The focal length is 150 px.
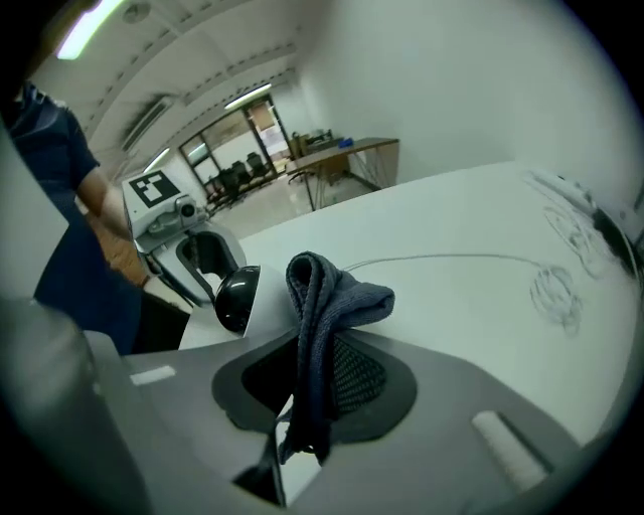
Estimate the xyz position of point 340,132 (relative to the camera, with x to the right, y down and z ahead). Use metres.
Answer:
(0.316, -1.859, 1.970)

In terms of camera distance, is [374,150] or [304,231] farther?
[374,150]

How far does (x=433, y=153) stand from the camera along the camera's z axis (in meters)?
0.75

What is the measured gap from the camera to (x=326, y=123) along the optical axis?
2.27 m

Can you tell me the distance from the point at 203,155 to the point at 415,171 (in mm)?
5477

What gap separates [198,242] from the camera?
0.17 meters

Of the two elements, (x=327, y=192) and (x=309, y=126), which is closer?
(x=327, y=192)

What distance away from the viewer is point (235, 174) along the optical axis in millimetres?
3822

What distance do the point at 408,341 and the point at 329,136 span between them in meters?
3.10

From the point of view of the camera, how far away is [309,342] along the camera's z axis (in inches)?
3.30

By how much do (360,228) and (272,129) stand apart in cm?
502.4

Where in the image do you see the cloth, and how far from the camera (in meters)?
(322, 303), 0.089 meters

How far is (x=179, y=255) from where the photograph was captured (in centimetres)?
13.8

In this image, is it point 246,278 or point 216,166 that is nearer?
point 246,278

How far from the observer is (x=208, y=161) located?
3632mm

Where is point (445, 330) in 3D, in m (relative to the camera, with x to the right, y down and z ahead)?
(0.131, 0.081, 0.123)

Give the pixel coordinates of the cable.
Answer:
(454,255)

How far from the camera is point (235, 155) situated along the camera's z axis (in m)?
3.77

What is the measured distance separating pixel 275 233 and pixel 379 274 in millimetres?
270
